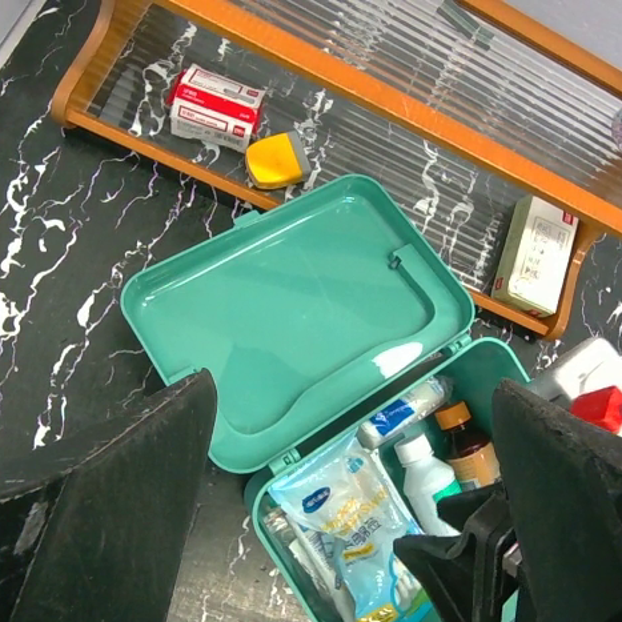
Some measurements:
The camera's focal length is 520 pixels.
the red-white box at pixel [213, 107] est. width: 0.076 metres
farther of the white box at pixel [540, 243] and the lid at pixel [308, 305]: The white box
the red-white box at pixel [213, 107] depth (from camera): 0.446 metres
the white bottle at pixel [429, 478] camera depth: 0.426 metres
straight-line distance the lid at pixel [308, 305] to the red-white box at pixel [213, 107]: 0.201 metres
